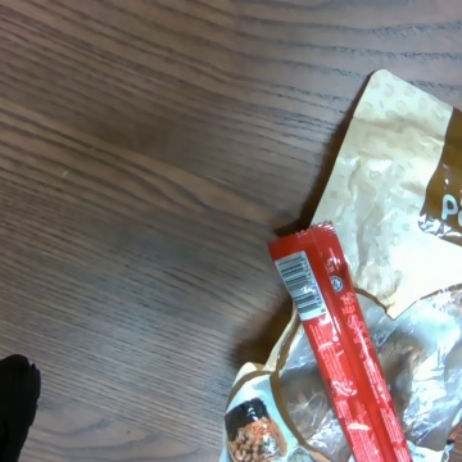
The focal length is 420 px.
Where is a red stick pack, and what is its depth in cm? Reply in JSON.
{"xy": [340, 347], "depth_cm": 20.2}
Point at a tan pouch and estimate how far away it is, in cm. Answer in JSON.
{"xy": [456, 244], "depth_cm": 19.3}
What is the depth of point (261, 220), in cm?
21.7
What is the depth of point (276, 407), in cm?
21.5
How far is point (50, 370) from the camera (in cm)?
24.5
